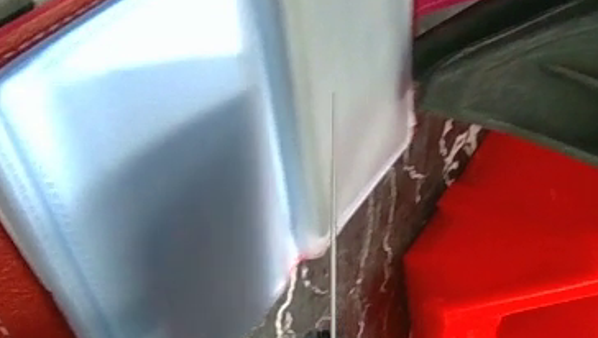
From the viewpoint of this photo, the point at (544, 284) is 10.1 inches away.
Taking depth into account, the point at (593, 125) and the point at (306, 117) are 3.9 inches apart.
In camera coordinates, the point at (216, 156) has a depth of 6.2 inches.
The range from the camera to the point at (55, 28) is 4.7 inches.
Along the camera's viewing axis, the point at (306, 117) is 7.1 inches out.
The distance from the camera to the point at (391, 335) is 12.1 inches.
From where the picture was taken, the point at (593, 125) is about 8.7 inches away.
